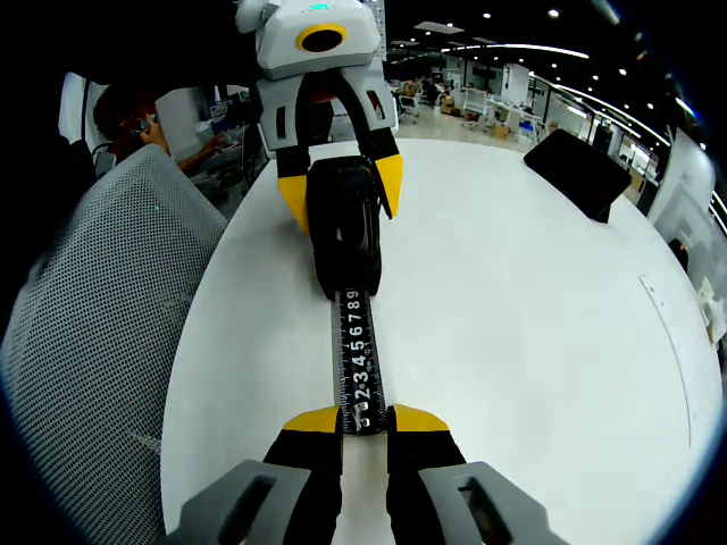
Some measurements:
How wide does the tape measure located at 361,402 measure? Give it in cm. About 2.3 cm
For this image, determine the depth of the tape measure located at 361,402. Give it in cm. About 11.5 cm
